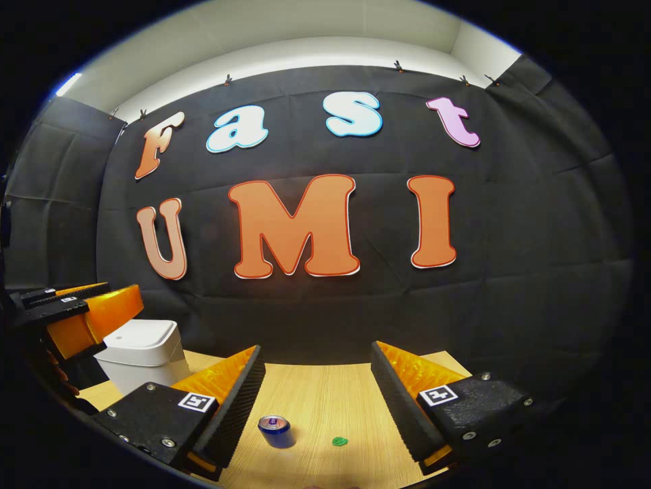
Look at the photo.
The bin located at (145, 350) has a depth from the camera of 9.8 in.
The table located at (321, 401) has a depth from the camera of 17.5 in.
The surface at (380, 303) has a depth from the camera of 23.6 in.
The surface at (423, 350) has a depth from the camera of 24.4 in.
The surface at (177, 166) has a depth from the camera of 23.9 in.
The surface at (140, 179) has a depth from the camera of 23.8 in.
